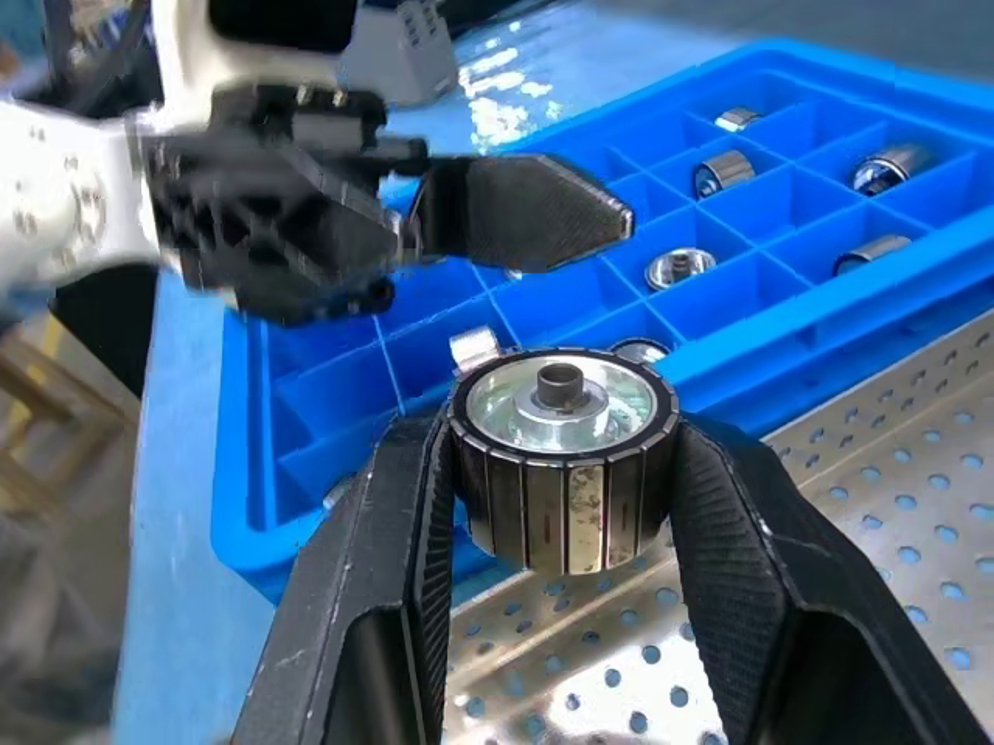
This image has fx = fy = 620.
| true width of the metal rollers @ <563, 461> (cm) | 3.0 |
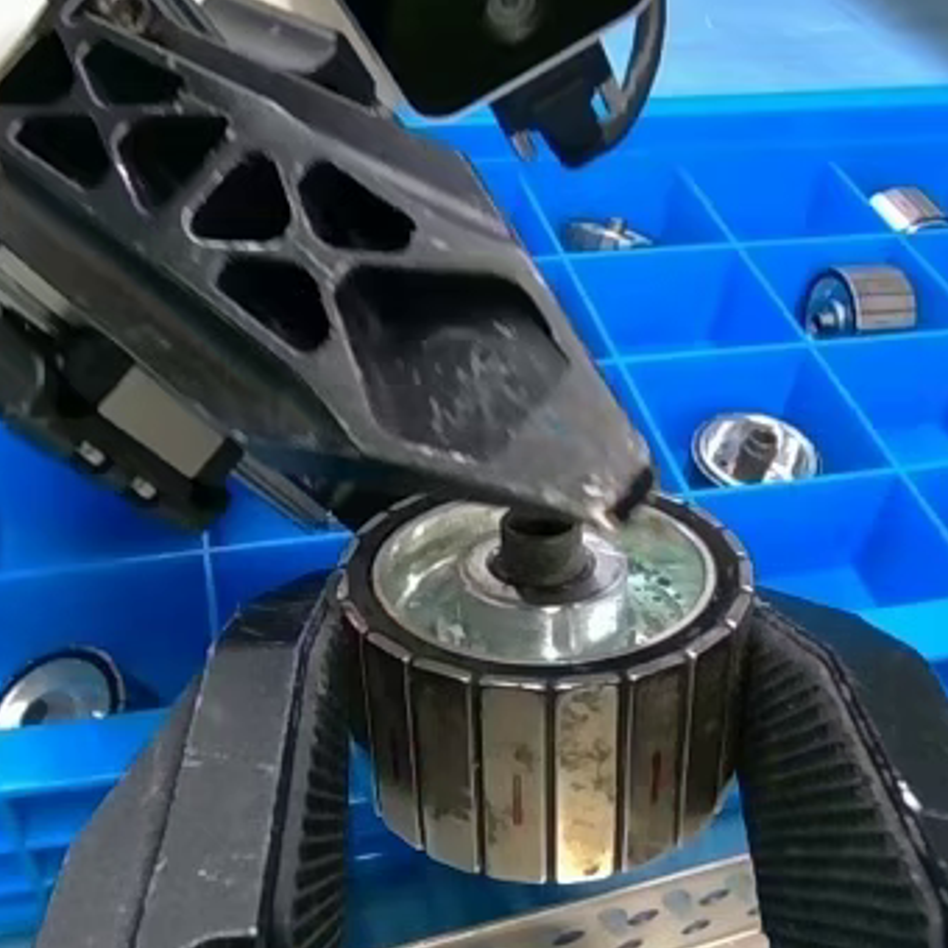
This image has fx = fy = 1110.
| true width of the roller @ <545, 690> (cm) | 3.0 |
